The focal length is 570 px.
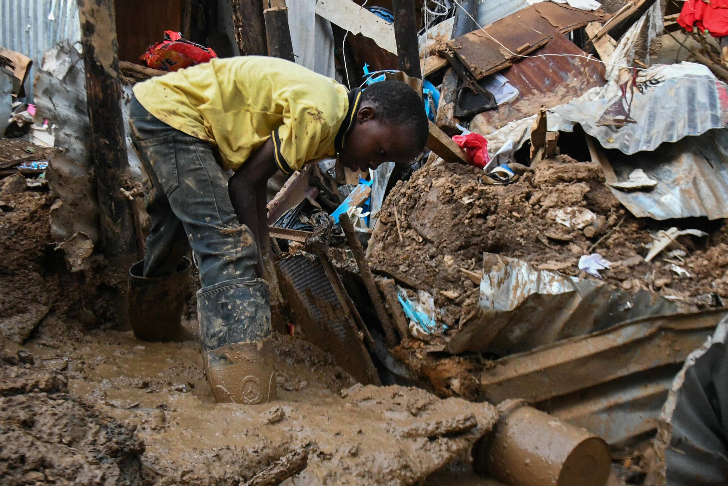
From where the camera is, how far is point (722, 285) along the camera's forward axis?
2680 millimetres

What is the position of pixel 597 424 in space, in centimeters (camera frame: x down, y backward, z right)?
(75, -236, 97)

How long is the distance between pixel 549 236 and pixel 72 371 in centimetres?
231

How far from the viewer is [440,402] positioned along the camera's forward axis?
2091mm

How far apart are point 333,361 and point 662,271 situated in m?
1.70

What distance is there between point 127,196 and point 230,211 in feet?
3.26

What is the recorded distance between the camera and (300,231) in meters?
3.65

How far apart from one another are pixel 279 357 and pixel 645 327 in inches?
64.5

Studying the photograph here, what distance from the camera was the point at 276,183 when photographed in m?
5.20

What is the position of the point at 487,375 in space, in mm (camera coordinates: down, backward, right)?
(559, -2412, 524)

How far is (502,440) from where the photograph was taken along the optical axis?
194cm

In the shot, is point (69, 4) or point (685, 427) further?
point (69, 4)

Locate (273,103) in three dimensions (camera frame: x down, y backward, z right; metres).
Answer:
(-0.51, -2.08, -0.33)

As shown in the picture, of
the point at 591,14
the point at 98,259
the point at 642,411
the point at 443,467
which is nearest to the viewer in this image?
the point at 443,467

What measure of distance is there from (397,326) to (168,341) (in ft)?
3.59

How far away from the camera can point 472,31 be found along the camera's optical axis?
594 cm

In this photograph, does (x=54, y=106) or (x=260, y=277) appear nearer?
(x=260, y=277)

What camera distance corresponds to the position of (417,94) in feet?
7.27

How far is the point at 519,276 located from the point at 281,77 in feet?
3.97

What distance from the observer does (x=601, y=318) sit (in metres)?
2.36

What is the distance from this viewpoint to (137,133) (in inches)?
85.1

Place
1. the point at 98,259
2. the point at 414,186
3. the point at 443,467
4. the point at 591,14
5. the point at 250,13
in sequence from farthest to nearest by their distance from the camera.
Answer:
the point at 591,14
the point at 250,13
the point at 414,186
the point at 98,259
the point at 443,467

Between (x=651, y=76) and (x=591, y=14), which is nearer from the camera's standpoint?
(x=651, y=76)
